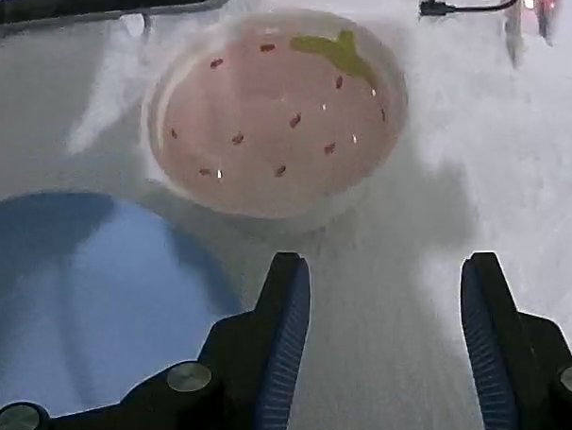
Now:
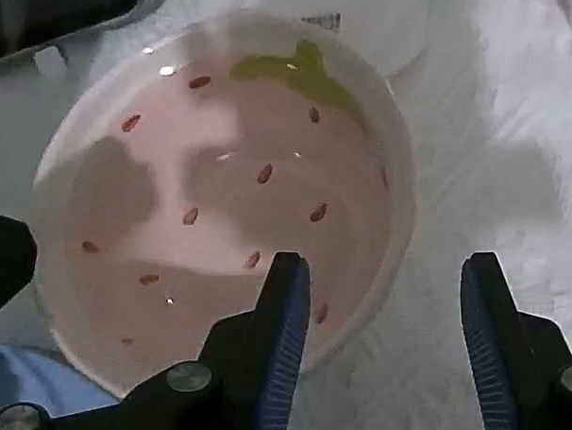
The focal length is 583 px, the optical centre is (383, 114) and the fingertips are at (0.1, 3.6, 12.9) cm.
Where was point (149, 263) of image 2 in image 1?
[206, 161]
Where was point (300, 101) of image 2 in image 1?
[332, 71]
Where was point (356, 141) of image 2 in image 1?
[366, 101]
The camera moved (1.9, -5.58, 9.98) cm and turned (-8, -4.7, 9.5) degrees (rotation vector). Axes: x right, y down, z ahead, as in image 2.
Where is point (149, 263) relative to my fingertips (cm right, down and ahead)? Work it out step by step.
In image 1: (206, 161)
Lens distortion: large, but it mostly cancels out here
Corrected for the turn = (206, 161) rotated by (8, 4.7, -9.5) degrees = (261, 104)
Parallax in y = 104 - 263 = -159 px
Pixels from centre = 104 - 114 = -10 px
Depth = (focal length * move down - pixels from centre * move ahead) / parallax = (583 * (-5.58) - (-10) * 9.98) / (-159) = (-3253.14 - (-99.8)) / (-159) = -3153.34 / (-159) = 19.8 cm
Right of the camera ≈ -8.6 cm
Down from the camera ≈ 5.5 cm
From the fingertips = (right, down, depth) - fingertips = (-8.6, 5.5, 19.8) - (0.1, 3.6, 12.9) = (-8.7, 1.9, 6.9) cm
Between the fingers? no
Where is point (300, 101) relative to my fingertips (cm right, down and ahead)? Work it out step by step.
In image 1: (332, 71)
Lens distortion: small
Corrected for the turn = (332, 71) rotated by (8, 4.7, -9.5) degrees = (366, -6)
Parallax in y = -6 - 101 = -107 px
Pixels from centre = -6 - 114 = -120 px
Depth = (focal length * move down - pixels from centre * move ahead) / parallax = (583 * (-5.58) - (-120) * 9.98) / (-107) = (-3253.14 - (-1197.6)) / (-107) = -2055.54 / (-107) = 19.2 cm
Right of the camera = (x - centre x) * depth / focal length = (300 - 383) * 19.2 / 583 = -2.7 cm
Down from the camera = (y - centre y) * depth / focal length = (101 - 114) * 19.2 / 583 = -0.4 cm
From the fingertips = (right, down, depth) - fingertips = (-2.7, -0.4, 19.2) - (0.1, 3.6, 12.9) = (-2.8, -4.0, 6.3) cm
Between the fingers? no
